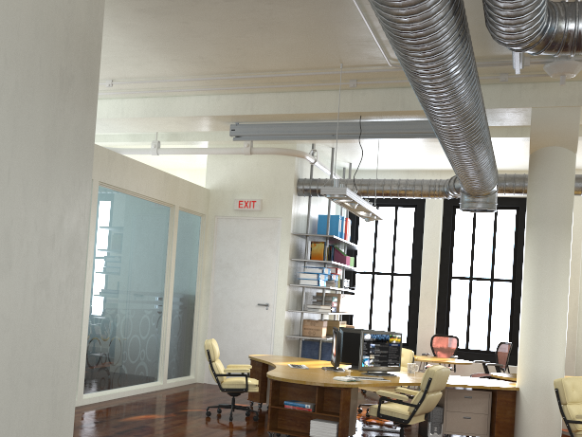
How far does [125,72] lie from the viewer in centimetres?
1095

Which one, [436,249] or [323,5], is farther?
[436,249]

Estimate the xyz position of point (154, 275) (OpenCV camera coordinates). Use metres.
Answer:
(-2.15, 0.90, 13.23)

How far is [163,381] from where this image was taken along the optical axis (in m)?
13.5

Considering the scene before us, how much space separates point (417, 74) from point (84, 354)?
630 centimetres

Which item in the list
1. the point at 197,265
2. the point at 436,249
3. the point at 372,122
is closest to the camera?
the point at 372,122

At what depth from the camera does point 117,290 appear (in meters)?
11.9

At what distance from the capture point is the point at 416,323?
1810cm

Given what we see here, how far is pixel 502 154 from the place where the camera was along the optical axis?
16.0m

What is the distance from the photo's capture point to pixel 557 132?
11.0 metres

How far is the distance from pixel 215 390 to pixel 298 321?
2.30 meters

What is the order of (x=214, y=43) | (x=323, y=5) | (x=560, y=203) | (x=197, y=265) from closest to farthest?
(x=323, y=5) → (x=214, y=43) → (x=560, y=203) → (x=197, y=265)

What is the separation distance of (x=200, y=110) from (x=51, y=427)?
6066 mm

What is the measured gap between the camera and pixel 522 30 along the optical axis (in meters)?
5.68

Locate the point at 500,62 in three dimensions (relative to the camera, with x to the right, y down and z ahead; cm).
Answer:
(224, -171, 1005)

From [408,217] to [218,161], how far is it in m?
10.1

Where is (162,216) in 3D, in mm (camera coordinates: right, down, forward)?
(-2053, -38, 13486)

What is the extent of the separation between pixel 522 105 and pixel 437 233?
716 centimetres

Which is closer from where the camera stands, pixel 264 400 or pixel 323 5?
pixel 323 5

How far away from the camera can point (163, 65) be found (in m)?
10.6

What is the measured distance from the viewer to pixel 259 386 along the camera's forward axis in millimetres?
12368

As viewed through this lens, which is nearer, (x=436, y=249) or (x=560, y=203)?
(x=560, y=203)

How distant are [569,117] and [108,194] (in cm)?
584
